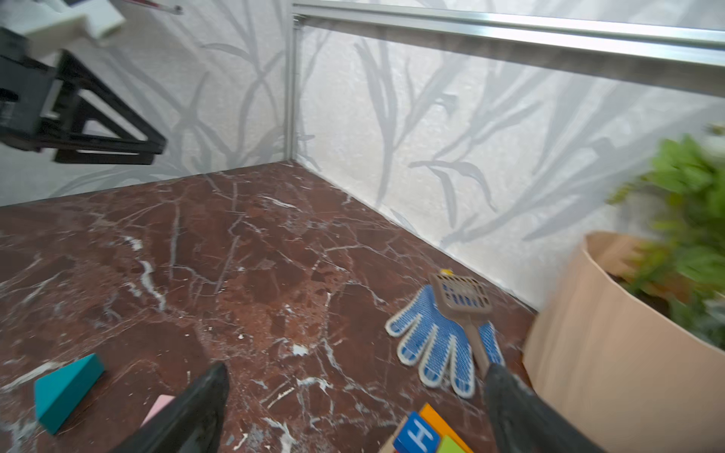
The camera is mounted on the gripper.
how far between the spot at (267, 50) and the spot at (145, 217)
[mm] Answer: The distance is about 525 millimetres.
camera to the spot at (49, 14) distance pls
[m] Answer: Close to 0.201 metres.
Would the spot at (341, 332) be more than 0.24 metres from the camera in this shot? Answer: yes
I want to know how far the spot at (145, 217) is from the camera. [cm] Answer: Close to 49.6 centimetres.
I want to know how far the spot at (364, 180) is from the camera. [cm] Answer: I'd say 72.2 centimetres.
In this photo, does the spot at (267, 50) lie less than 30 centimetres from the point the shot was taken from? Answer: no
